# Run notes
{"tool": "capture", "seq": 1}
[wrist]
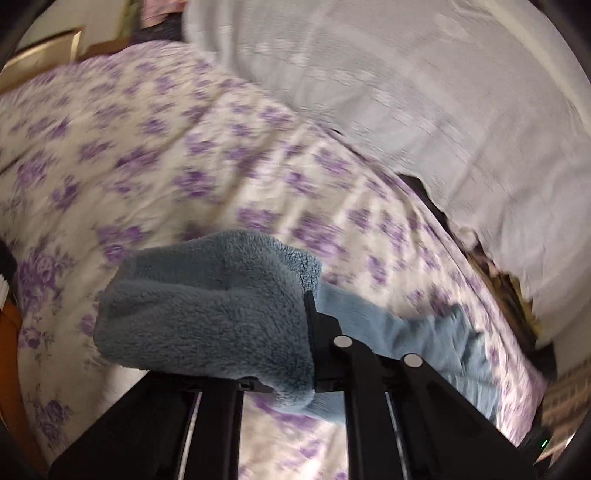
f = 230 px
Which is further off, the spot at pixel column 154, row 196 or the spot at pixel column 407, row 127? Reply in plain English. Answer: That's the spot at pixel column 407, row 127.
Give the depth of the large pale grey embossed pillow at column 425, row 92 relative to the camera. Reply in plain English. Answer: Around 36.4 cm.
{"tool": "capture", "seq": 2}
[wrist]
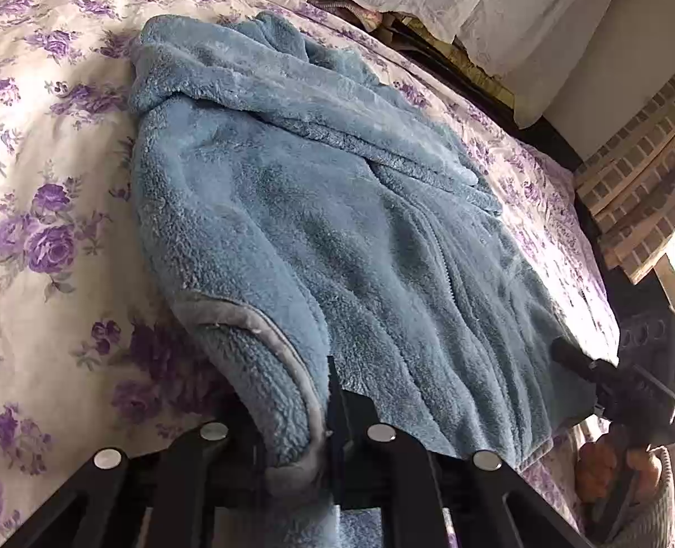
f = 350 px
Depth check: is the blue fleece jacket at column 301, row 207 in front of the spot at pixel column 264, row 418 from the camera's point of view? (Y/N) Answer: N
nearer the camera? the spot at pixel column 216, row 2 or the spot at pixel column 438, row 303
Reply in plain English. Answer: The spot at pixel column 438, row 303 is nearer.
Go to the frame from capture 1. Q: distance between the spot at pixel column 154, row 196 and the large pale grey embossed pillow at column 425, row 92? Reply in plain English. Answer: 55.0 cm
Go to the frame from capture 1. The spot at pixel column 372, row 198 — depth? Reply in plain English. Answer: The spot at pixel column 372, row 198 sits about 36.1 cm away.
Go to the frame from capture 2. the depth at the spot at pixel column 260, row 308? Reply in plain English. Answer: It's 9.1 cm away.
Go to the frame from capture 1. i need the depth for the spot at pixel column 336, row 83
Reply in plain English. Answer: Estimated at 43.0 cm.
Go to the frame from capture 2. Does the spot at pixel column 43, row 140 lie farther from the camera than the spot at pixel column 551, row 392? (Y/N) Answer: N
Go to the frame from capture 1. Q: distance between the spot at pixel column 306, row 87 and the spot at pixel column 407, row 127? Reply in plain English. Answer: 25.9 cm or so.
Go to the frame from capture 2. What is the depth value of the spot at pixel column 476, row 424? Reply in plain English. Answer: Its depth is about 14.4 cm.
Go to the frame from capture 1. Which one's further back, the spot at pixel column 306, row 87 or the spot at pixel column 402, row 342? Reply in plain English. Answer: The farther one is the spot at pixel column 306, row 87.
